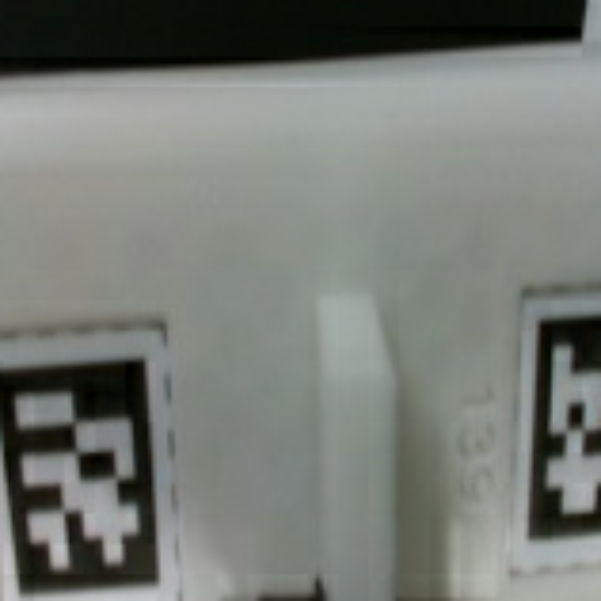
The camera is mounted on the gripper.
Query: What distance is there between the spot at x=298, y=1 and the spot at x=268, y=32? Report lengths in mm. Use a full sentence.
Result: The vector from the spot at x=298, y=1 to the spot at x=268, y=32 has a length of 8 millimeters.
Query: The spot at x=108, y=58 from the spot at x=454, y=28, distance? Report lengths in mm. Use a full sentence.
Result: Between the spot at x=108, y=58 and the spot at x=454, y=28, the distance is 82 millimeters.
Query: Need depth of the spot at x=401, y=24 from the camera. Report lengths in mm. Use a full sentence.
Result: In camera coordinates, the spot at x=401, y=24 has a depth of 146 millimeters.
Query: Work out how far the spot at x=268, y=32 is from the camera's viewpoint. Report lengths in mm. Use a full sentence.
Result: From the look of it, the spot at x=268, y=32 is 141 millimeters from the camera.
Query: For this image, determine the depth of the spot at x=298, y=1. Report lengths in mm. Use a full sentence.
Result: The z-distance from the camera to the spot at x=298, y=1 is 141 millimeters.
